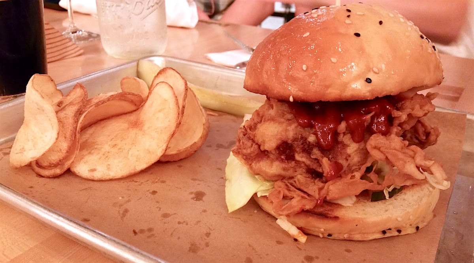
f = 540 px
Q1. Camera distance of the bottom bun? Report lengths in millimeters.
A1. 317 mm

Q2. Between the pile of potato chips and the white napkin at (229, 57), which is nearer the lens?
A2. the pile of potato chips

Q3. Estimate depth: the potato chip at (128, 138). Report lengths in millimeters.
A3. 374 mm

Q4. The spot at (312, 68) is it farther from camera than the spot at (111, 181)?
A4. nope

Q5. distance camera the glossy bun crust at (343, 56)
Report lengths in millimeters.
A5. 309 mm

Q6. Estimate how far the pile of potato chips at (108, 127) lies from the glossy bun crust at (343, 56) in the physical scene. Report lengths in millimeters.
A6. 176 mm

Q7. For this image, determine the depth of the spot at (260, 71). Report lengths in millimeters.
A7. 333 mm

